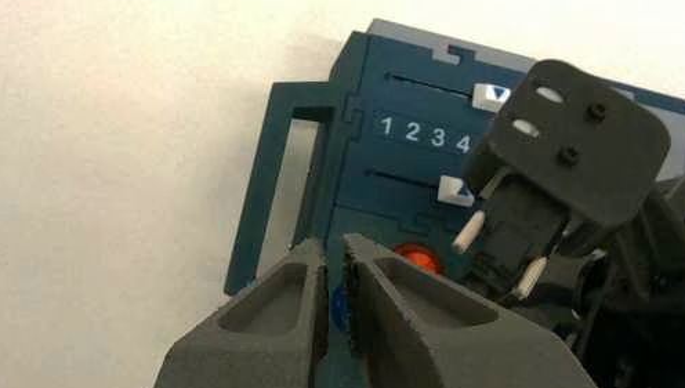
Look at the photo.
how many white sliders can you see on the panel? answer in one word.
two
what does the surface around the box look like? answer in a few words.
plain and off-white
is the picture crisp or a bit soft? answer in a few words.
a bit soft and grainy
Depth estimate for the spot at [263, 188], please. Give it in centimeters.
About 31.8cm.
